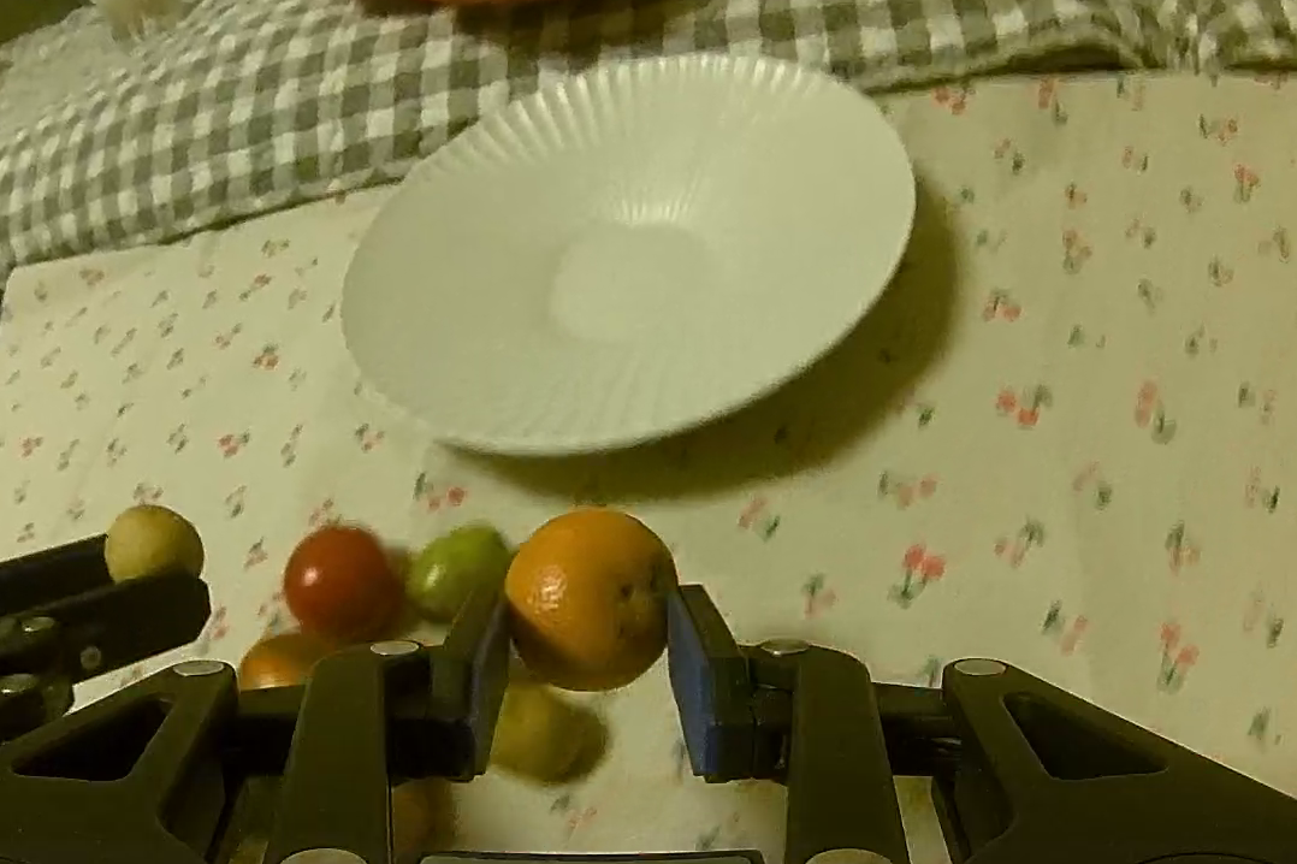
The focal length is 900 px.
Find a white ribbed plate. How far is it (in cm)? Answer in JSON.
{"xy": [650, 242], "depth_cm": 35.2}
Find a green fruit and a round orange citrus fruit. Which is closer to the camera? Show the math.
Green fruit: pixel (443, 562), depth ≈ 25.9 cm
Round orange citrus fruit: pixel (590, 579), depth ≈ 13.7 cm
Comparison: 13.7 < 25.9
Closer to the camera: round orange citrus fruit
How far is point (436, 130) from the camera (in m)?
0.424
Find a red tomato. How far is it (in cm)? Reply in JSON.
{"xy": [343, 590], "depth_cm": 25.8}
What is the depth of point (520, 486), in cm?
29.4
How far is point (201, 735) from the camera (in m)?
0.076
